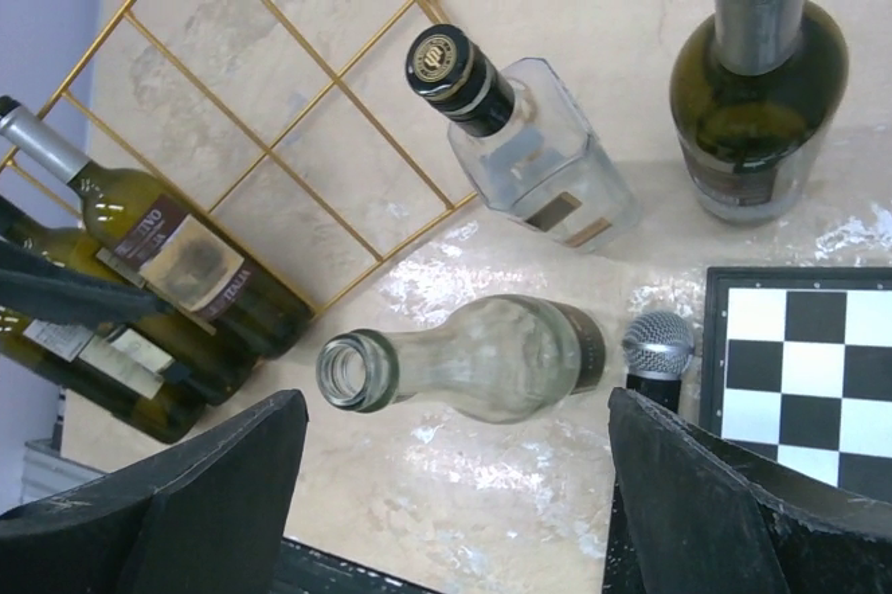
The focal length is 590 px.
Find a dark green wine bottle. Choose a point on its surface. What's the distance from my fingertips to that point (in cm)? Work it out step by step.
Where the fingertips would meet: at (450, 434), depth ≈ 14.8 cm
Dark green wine bottle: at (152, 229), depth ≈ 47.5 cm
Forward = object depth - fingertip depth = 47.5 - 14.8 = 32.7 cm
Right of the fingertips ≈ -24.9 cm
Down from the fingertips ≈ -10.9 cm
Straight-line distance = √(forward² + right² + down²) = √(32.7² + (-24.9)² + (-10.9)²) = 42.5 cm
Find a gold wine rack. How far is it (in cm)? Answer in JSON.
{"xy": [386, 256], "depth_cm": 54.9}
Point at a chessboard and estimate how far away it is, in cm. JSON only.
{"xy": [860, 363], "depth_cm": 37.9}
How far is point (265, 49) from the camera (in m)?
0.634
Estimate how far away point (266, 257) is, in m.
0.628
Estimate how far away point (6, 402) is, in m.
0.774
